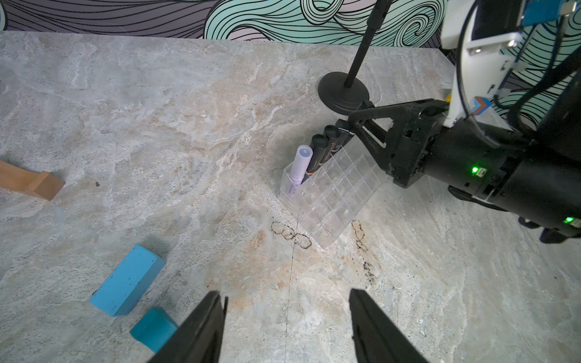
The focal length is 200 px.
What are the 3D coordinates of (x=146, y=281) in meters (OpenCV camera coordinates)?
(-0.147, 0.095, 0.212)

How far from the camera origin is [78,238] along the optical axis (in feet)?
0.76

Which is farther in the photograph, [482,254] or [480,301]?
[482,254]

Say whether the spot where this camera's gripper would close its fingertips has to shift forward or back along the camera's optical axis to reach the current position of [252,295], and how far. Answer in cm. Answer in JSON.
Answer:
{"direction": "forward", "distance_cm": 14.4}

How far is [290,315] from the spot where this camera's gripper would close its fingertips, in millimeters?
169

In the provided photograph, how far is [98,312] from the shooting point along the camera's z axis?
0.679 ft

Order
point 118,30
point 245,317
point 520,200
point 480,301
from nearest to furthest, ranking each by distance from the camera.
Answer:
point 520,200, point 245,317, point 480,301, point 118,30

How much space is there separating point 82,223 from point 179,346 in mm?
274

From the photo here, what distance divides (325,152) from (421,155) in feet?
0.31

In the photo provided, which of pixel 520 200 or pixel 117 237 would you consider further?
pixel 117 237

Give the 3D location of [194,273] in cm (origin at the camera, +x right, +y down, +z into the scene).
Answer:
(-10.8, 9.6, 23.8)

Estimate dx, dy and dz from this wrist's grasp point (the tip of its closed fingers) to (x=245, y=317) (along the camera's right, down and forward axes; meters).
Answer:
(-0.047, 0.088, 0.133)

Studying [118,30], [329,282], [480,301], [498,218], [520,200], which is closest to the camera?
[520,200]

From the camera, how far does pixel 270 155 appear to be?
1.099ft

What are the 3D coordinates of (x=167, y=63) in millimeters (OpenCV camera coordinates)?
(-225, -215, 384)

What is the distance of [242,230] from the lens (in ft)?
0.89

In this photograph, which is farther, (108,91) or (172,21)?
(172,21)

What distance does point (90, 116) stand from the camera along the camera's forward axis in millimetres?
305

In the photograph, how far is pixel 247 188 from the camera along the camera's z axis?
0.30 meters

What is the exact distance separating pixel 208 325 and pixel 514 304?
44.1cm

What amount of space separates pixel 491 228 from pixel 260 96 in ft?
1.54

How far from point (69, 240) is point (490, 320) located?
1.774 feet

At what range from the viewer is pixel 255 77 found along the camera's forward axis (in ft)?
1.36

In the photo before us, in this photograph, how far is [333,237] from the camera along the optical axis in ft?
0.92

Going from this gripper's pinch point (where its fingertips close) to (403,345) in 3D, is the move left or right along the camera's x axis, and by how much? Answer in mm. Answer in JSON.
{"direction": "right", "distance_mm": 35}

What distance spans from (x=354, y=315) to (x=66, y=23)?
2.023 feet

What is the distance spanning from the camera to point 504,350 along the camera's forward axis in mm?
266
